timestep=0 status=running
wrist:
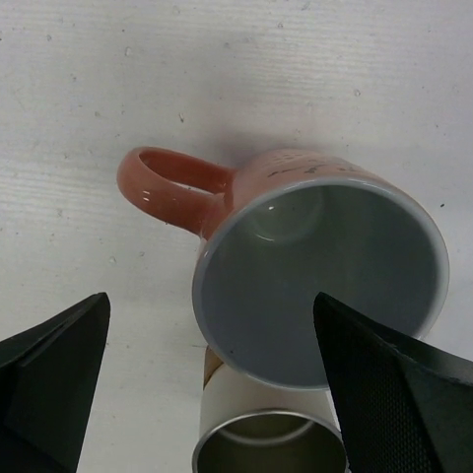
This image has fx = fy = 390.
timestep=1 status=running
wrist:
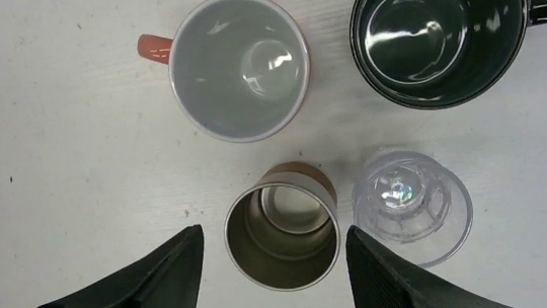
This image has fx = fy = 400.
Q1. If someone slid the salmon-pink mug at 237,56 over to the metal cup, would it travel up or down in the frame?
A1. down

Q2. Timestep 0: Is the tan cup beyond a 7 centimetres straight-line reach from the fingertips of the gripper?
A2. yes

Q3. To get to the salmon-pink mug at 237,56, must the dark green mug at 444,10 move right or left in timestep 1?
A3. left

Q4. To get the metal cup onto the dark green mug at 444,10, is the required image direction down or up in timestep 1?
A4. up

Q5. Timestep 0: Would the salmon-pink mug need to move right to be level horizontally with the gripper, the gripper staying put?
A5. no

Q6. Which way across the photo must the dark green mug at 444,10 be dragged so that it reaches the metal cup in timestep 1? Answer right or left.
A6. left

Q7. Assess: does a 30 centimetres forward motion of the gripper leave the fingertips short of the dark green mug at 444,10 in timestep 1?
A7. no

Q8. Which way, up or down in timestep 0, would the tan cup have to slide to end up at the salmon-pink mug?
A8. up

